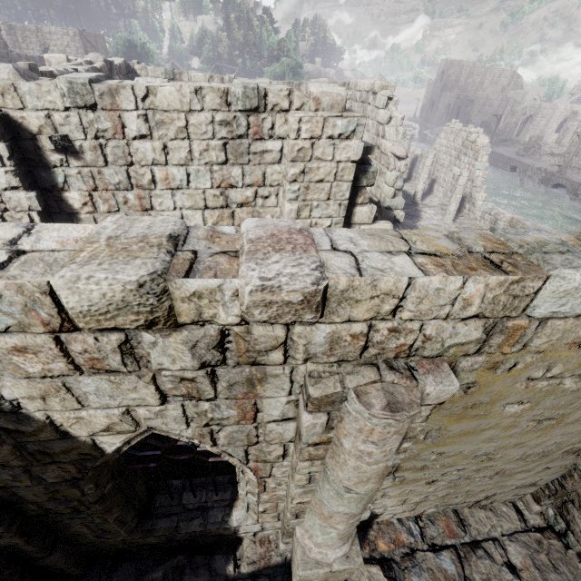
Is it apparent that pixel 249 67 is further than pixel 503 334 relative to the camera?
Yes

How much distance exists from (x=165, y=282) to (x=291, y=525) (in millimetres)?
4672

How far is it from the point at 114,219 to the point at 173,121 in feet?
10.9

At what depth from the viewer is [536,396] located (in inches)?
132

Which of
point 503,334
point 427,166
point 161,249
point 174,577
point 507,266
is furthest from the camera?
point 427,166

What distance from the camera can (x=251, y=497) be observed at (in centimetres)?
434

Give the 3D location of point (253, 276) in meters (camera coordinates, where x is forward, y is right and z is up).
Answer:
(1.87, -0.24, 0.09)

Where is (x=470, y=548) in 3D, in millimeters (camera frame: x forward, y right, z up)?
(5625, 3489, -5001)

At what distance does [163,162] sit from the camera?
16.6 feet

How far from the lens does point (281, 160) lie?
539 cm

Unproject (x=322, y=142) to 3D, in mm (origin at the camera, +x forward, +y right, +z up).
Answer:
(5051, 560, 2565)

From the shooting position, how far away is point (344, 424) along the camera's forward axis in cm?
261

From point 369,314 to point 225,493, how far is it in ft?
15.3

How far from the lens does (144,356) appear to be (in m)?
2.21

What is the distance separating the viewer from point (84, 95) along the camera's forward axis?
14.2 feet

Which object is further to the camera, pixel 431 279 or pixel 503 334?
pixel 503 334

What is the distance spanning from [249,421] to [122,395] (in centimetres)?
121

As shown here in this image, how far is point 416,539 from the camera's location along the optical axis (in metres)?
5.67

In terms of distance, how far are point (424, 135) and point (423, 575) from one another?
77.0 metres

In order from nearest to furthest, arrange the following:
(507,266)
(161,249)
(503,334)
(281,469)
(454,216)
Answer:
1. (161,249)
2. (507,266)
3. (503,334)
4. (281,469)
5. (454,216)

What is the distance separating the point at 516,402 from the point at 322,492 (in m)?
2.53

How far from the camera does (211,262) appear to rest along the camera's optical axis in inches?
78.5

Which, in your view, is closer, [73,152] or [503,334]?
[503,334]
